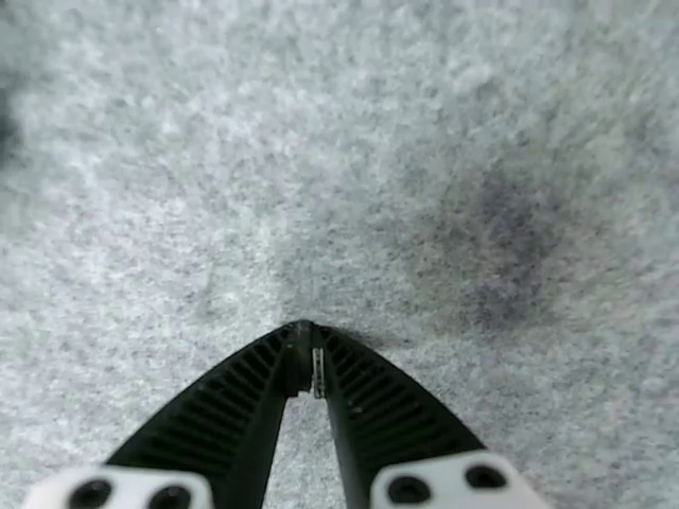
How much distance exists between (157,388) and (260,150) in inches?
3.42

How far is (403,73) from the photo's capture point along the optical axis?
0.115 metres

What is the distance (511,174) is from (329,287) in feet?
0.190

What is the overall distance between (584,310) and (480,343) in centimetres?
3.1

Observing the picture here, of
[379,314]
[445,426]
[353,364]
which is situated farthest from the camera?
[379,314]

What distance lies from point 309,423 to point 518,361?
2.75 inches

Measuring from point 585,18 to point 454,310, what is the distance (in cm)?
8.0

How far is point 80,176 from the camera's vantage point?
12.9 centimetres

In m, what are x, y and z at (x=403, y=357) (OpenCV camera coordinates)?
(0.024, 0.034, 0.150)

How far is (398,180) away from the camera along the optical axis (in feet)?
0.415

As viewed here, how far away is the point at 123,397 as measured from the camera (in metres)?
0.162

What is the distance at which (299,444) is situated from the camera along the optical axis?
0.540 feet

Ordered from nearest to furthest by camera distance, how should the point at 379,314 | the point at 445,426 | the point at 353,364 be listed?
the point at 445,426 → the point at 353,364 → the point at 379,314

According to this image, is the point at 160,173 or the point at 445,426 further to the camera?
the point at 160,173

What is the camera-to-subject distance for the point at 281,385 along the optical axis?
115mm

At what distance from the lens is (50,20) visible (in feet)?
0.371

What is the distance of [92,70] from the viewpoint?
0.118m

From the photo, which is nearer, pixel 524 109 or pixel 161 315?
pixel 524 109

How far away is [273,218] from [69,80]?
0.197 ft

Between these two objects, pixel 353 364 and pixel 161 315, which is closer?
pixel 353 364

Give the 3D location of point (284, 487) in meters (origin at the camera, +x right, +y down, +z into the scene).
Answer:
(-0.015, 0.086, 0.174)

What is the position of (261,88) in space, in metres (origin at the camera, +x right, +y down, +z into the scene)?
(-0.016, -0.039, 0.118)

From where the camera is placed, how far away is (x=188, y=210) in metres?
0.132
